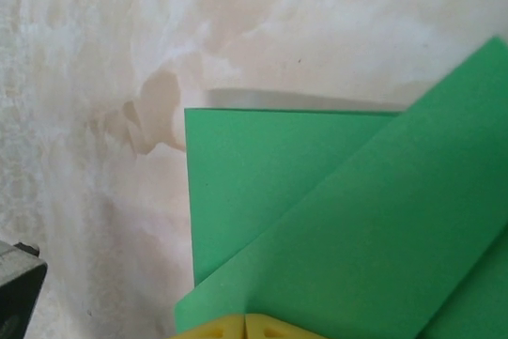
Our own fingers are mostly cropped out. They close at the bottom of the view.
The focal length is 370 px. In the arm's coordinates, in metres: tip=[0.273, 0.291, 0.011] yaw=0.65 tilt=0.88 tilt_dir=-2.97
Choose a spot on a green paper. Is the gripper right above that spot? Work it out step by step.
Green paper: pixel (358, 267)
Going straight down, the gripper lands at: (260, 325)
Offset right in the image ≈ 0.030 m
Offset up in the image ≈ 0.023 m
Image right, in the arm's axes = (cos(yaw), sin(yaw)) = (cos(0.65), sin(0.65)) = (0.796, 0.605)
Image up, in the arm's axes = (-sin(yaw), cos(yaw)) = (-0.605, 0.796)
Move = offset right × image right + offset up × image up = 0.030 × (0.796, 0.605) + 0.023 × (-0.605, 0.796) = (0.010, 0.036) m
New position = tip + move = (0.273, 0.291) + (0.010, 0.036) = (0.283, 0.327) m
Length of the move = √(0.010² + 0.036²) = 0.037 m
Lined up (within 0.02 m)? 0.037 ≥ 0.02, so no
